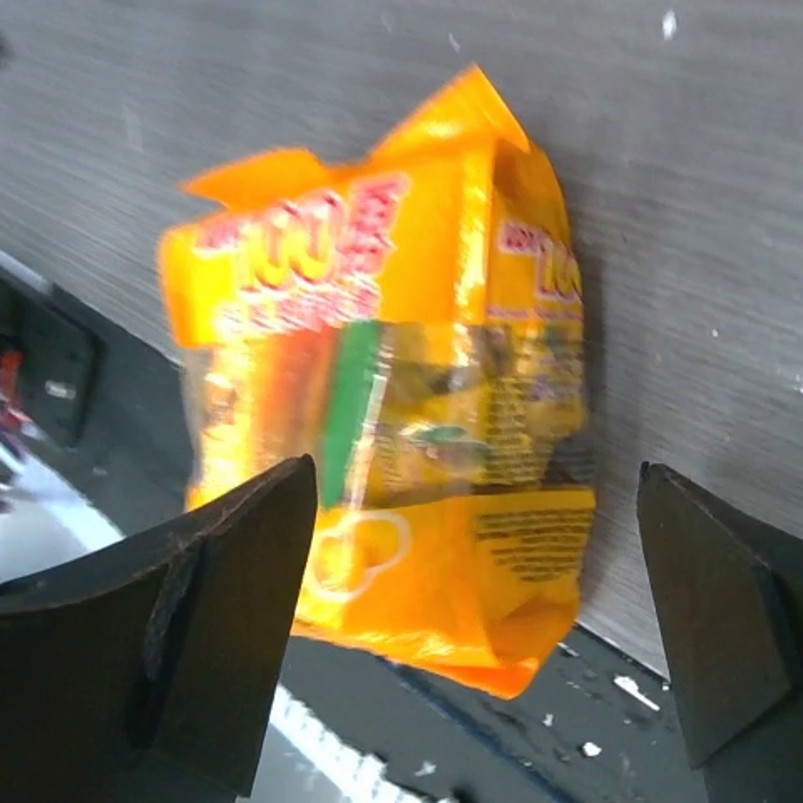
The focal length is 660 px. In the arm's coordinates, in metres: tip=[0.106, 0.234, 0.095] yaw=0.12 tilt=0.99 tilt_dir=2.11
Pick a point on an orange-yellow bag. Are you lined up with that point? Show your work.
Orange-yellow bag: pixel (378, 310)
Spot straight below the gripper: (599, 455)
Gap right in the picture ≈ -0.037 m
Gap up in the picture ≈ 0.043 m
Picture right, in the arm's axes = (cos(yaw), sin(yaw)) = (cos(0.12), sin(0.12)) = (0.993, 0.120)
Picture up, in the arm's axes = (-sin(yaw), cos(yaw)) = (-0.120, 0.993)
Move = gap right · picture right + gap up · picture up = -0.037 · (0.993, 0.120) + 0.043 · (-0.120, 0.993) = (-0.042, 0.038) m
New position = tip + move = (0.106, 0.234) + (-0.042, 0.038) = (0.064, 0.272) m
Distance to move = √((-0.042)² + 0.038²) = 0.057 m
Lined up (within 0.02 m)? 0.057 ≥ 0.02, so no
